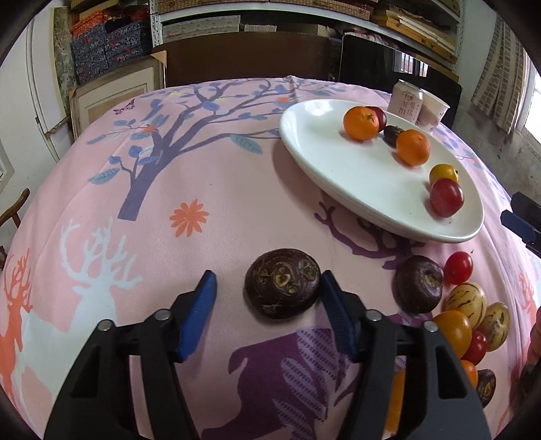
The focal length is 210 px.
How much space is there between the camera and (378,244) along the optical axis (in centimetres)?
14.4

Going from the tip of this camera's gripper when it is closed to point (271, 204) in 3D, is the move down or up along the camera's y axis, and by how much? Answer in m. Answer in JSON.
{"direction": "up", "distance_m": 0.050}

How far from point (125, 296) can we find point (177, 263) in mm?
45

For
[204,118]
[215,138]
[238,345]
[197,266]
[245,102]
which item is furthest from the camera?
[245,102]

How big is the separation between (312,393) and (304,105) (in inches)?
11.07

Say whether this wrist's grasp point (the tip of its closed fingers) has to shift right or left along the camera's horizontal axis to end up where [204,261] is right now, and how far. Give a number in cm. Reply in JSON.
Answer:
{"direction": "left", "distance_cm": 4.1}

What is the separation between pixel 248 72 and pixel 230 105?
766mm

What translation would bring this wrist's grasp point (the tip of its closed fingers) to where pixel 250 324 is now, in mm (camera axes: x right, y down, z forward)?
(-9, 22, -22)

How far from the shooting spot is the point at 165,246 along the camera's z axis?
13.7 centimetres

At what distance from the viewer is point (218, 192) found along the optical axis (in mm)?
169

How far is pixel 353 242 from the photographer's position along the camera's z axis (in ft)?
0.473

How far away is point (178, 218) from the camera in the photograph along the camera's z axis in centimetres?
15.2

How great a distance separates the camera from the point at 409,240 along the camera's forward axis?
147 mm

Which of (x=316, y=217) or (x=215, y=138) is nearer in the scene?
(x=316, y=217)

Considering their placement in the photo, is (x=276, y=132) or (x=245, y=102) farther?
(x=245, y=102)

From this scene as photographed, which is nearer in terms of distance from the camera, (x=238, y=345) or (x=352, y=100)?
(x=238, y=345)

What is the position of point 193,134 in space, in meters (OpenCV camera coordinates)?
(-0.091, -0.110, 0.230)

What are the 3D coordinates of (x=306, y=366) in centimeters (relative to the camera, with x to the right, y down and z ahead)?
(2.2, 7.9, 9.3)

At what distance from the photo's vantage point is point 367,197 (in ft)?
0.543

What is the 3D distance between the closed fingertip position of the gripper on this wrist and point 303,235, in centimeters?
4.0

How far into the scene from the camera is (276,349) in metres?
0.099

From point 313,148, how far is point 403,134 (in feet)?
0.393

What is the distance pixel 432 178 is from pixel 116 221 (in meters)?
0.320

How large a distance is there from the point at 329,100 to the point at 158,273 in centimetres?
29.6

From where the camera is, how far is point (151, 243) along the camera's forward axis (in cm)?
13.7

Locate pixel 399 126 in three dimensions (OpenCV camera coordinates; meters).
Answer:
(0.206, -0.151, 0.252)

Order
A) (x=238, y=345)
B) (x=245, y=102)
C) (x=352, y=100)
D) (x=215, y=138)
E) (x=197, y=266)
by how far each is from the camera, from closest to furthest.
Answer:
(x=238, y=345), (x=197, y=266), (x=215, y=138), (x=245, y=102), (x=352, y=100)
